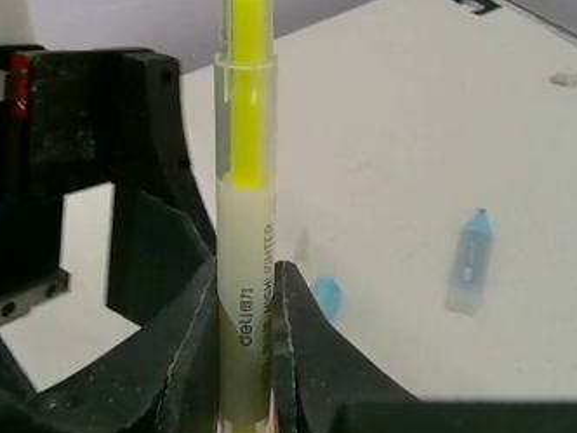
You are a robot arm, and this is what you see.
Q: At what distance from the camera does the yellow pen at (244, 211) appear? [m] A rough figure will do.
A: approx. 0.11 meters
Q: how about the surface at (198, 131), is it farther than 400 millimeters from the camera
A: yes
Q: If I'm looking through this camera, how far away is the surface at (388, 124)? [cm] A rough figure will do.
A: approx. 67 centimeters
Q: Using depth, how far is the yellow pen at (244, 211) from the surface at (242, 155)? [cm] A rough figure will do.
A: approx. 1 centimeter
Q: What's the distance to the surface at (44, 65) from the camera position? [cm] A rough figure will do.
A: approx. 21 centimeters
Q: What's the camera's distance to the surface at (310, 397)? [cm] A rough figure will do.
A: approx. 8 centimeters
